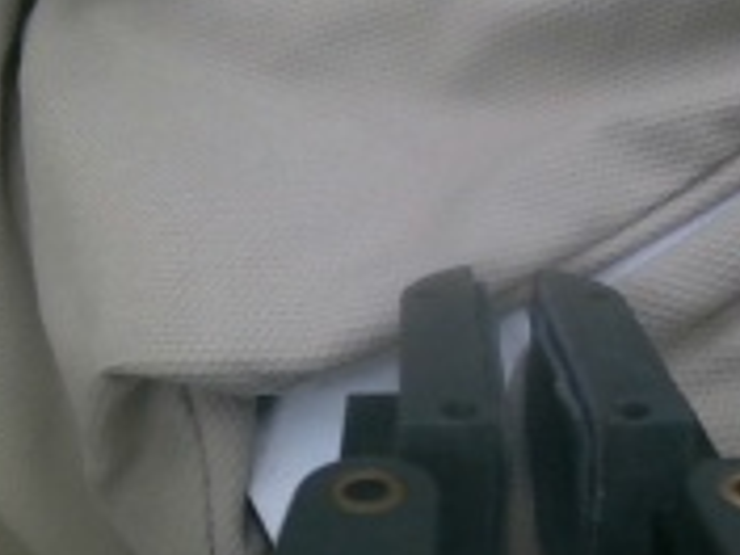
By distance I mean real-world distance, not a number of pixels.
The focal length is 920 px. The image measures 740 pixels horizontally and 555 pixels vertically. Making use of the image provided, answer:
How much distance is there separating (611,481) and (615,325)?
0.019 meters

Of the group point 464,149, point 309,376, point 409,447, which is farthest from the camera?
point 464,149

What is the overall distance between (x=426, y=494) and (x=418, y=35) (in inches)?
2.93

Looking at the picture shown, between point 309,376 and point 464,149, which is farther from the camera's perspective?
point 464,149

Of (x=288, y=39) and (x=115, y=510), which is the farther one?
(x=288, y=39)

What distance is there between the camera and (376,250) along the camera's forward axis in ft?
0.356

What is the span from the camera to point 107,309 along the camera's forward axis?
0.101 metres

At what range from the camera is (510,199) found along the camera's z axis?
0.107 meters

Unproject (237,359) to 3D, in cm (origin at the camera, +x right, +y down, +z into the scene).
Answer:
(-1.4, 0.9, 9.7)

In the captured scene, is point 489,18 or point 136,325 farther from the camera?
point 489,18

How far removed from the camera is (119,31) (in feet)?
0.431

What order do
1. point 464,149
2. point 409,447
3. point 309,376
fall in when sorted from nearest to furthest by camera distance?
point 409,447 → point 309,376 → point 464,149

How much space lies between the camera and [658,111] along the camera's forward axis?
0.107 meters

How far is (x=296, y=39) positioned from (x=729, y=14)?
5.7 centimetres

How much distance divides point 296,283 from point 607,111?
0.044 m

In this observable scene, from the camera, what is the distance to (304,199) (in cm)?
11.4

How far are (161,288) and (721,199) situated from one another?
6.2 cm

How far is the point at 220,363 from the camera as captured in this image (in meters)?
0.097

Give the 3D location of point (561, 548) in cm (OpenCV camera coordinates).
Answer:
(1.7, 2.4, 8.1)

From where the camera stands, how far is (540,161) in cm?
10.9

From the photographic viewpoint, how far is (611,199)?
0.103 m

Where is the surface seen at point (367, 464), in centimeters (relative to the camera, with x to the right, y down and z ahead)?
(0.0, 1.5, 7.2)
